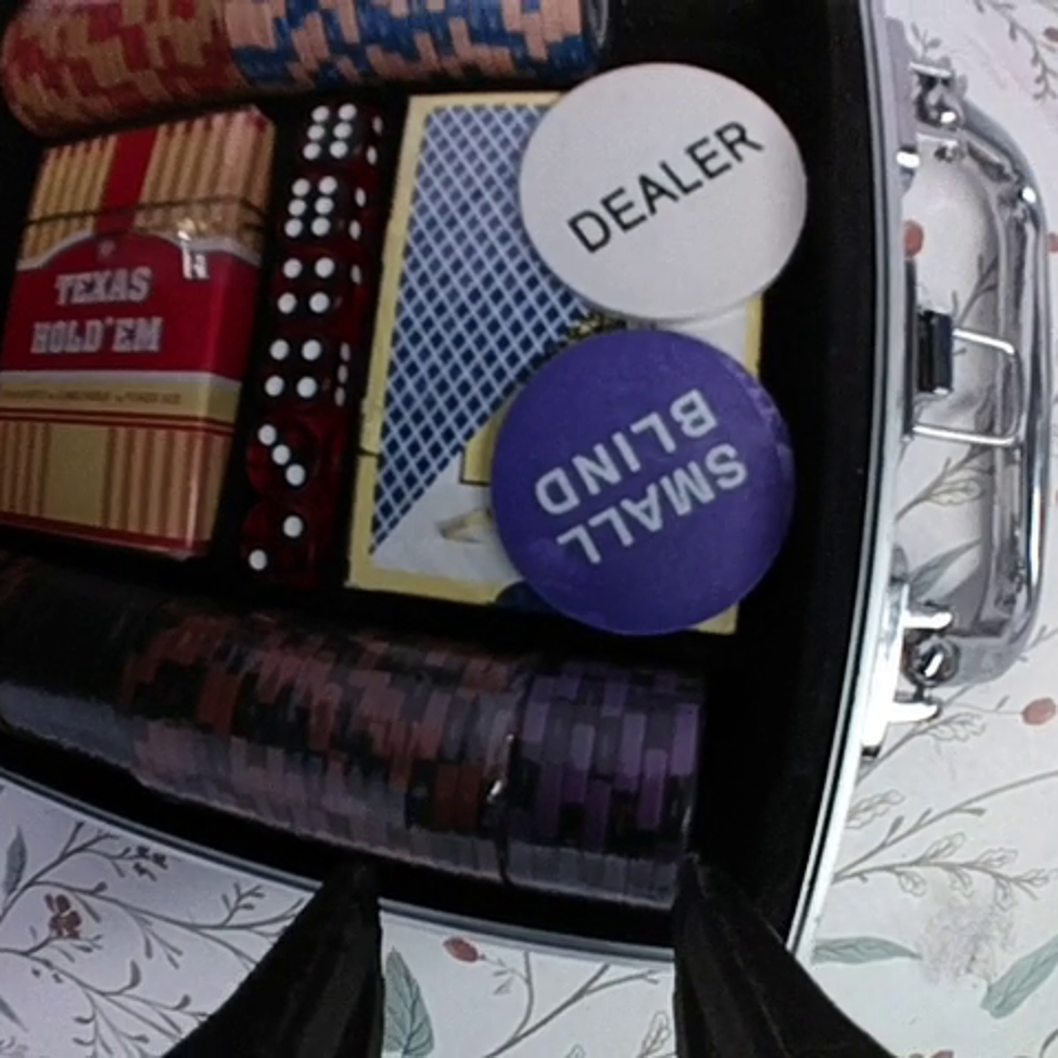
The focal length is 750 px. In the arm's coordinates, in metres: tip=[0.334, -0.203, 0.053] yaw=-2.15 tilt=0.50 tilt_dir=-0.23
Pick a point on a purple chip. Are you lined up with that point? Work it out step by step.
Purple chip: at (644, 452)
Where the gripper would land: (537, 877)
Gap right in the image ≈ 0.014 m
Gap up in the image ≈ 0.062 m
Image right, in the arm's axes = (cos(yaw), sin(yaw)) = (cos(-2.15), sin(-2.15)) = (-0.547, -0.837)
Image up, in the arm's axes = (-sin(yaw), cos(yaw)) = (0.837, -0.547)
Move = gap right * image right + gap up * image up = 0.014 * (-0.547, -0.837) + 0.062 * (0.837, -0.547) = (0.044, -0.046) m
Target = tip + move = (0.334, -0.203) + (0.044, -0.046) = (0.378, -0.249) m
Length of the move = sqrt(0.044^2 + (-0.046)^2) = 0.064 m
Lined up (within 0.02 m)? 0.064 >= 0.02, so no
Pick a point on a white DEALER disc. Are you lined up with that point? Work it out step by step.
White DEALER disc: at (662, 181)
Where the gripper would land: (537, 877)
Gap right in the image ≈ 0.018 m
Gap up in the image ≈ 0.105 m
Image right, in the arm's axes = (cos(yaw), sin(yaw)) = (cos(-2.15), sin(-2.15)) = (-0.547, -0.837)
Image up, in the arm's axes = (-sin(yaw), cos(yaw)) = (0.837, -0.547)
Move = gap right * image right + gap up * image up = 0.018 * (-0.547, -0.837) + 0.105 * (0.837, -0.547) = (0.078, -0.073) m
Target = tip + move = (0.334, -0.203) + (0.078, -0.073) = (0.412, -0.276) m
Length of the move = sqrt(0.078^2 + (-0.073)^2) = 0.107 m
Lined up (within 0.02 m)? 0.107 >= 0.02, so no
